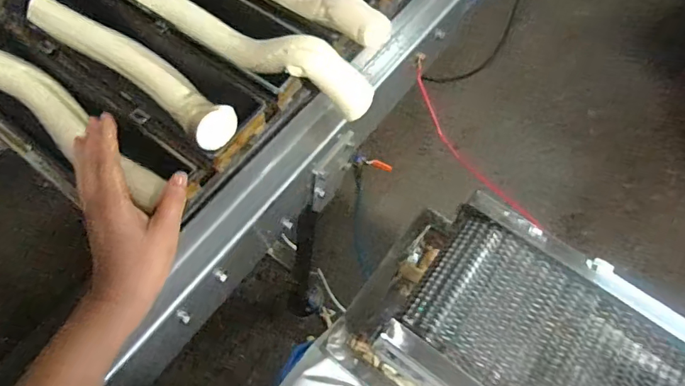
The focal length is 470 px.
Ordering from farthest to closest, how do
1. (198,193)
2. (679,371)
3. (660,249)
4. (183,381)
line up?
(660,249) > (183,381) > (679,371) > (198,193)

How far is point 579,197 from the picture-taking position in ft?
5.295

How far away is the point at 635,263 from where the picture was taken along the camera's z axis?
60.95 inches

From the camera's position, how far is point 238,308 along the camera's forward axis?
129.9 cm

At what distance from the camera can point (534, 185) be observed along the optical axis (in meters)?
1.639

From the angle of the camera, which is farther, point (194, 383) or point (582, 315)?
point (194, 383)

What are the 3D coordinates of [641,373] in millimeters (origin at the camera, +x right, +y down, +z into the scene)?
(311, 189, 555)

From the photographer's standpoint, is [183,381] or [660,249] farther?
[660,249]

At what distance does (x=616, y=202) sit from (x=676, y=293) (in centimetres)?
28.8

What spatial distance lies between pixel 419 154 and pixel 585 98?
22.38 inches

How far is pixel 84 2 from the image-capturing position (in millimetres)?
642

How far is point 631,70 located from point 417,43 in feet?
4.295

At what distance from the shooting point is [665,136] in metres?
1.522

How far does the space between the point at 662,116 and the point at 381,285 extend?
1.268 metres

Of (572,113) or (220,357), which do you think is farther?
(572,113)

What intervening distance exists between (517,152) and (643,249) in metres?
0.445

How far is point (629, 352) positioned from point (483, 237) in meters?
0.185

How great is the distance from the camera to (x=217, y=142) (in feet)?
1.593

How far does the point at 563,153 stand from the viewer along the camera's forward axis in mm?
1615

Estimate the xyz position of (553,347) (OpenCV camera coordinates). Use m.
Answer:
(0.223, 0.165, 0.552)

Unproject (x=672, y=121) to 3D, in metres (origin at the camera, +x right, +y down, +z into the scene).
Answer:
(0.960, -0.216, 1.517)

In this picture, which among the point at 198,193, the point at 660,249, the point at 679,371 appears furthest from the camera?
the point at 660,249

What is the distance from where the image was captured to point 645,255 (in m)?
1.533
